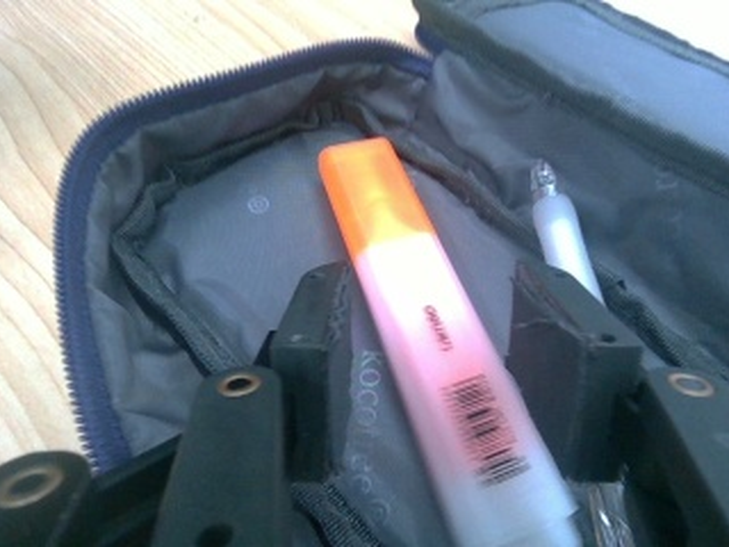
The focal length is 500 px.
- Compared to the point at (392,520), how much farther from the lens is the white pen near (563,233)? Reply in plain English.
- That's about 2.3 cm.
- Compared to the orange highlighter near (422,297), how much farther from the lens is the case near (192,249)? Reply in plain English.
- That's about 2.0 cm.
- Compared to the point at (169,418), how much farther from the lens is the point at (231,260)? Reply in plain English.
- That's about 3.9 cm.
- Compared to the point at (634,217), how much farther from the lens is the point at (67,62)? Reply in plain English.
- That's about 8.5 cm.
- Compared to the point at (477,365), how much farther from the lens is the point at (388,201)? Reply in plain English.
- That's about 2.7 cm.
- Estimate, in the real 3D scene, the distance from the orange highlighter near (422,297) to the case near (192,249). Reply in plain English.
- Approximately 6.8 cm.
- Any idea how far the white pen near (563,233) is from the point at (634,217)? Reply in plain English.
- About 2.5 cm apart.
